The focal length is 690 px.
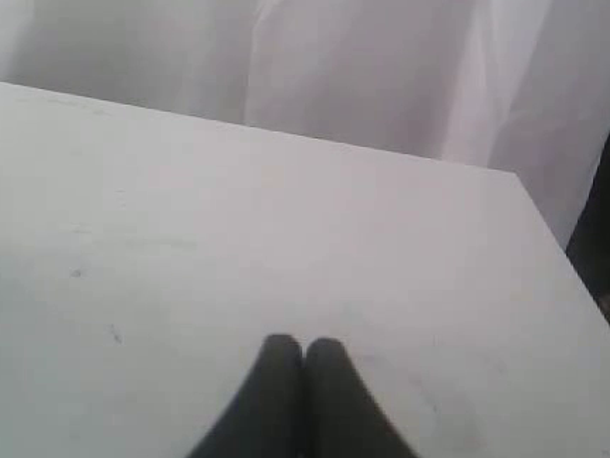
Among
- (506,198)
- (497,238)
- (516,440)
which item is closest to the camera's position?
(516,440)

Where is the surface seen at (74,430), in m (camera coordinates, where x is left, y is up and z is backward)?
(0.114, -0.099, -0.349)

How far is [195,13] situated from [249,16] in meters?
0.057

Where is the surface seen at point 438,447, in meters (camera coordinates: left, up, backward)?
(-0.072, -0.118, -0.384)

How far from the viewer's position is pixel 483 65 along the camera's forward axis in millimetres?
782

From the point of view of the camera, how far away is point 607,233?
155.7 centimetres

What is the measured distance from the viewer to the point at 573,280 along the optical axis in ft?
1.874

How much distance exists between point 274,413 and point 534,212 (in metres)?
0.631

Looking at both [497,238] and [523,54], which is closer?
[497,238]

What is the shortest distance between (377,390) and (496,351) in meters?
0.101

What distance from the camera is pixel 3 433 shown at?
1.116 feet

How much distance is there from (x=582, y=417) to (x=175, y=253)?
0.287 metres

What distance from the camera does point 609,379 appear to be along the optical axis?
18.25 inches

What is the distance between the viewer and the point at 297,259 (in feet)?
1.716

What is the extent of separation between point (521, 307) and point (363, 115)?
0.354 metres

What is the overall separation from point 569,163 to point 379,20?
28.2 cm

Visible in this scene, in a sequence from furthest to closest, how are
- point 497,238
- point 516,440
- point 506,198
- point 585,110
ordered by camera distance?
point 585,110 > point 506,198 > point 497,238 > point 516,440

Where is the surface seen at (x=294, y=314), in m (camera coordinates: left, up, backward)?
(0.007, -0.057, -0.464)

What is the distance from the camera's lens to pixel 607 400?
444mm

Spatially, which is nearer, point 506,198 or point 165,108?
point 506,198

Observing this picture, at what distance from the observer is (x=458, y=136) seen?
0.825 m

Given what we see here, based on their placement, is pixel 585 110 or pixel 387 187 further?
pixel 585 110

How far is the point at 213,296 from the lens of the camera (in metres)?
0.464
